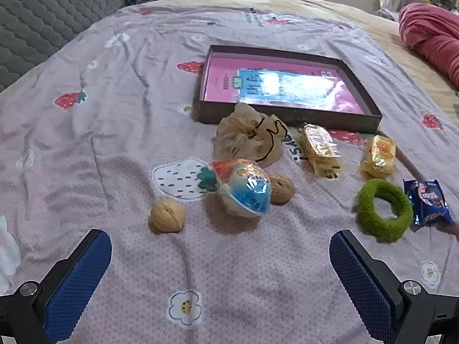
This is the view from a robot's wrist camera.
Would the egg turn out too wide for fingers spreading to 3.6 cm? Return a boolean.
True
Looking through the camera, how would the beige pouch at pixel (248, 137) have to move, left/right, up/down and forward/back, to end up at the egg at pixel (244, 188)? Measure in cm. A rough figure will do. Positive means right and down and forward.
-1, 5, -8
